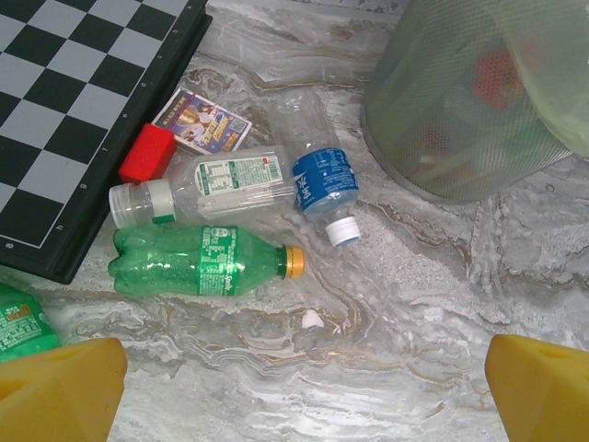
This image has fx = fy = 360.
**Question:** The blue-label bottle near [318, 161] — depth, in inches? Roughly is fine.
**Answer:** ~13 inches

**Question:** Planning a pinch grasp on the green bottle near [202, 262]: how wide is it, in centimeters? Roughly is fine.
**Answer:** ~6 centimeters

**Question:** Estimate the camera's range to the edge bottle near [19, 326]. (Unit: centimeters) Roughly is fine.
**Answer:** ~25 centimeters

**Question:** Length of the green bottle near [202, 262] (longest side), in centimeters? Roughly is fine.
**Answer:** ~16 centimeters

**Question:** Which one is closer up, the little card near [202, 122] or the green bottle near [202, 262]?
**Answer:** The green bottle

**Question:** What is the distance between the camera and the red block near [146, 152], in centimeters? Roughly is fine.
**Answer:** ~34 centimeters

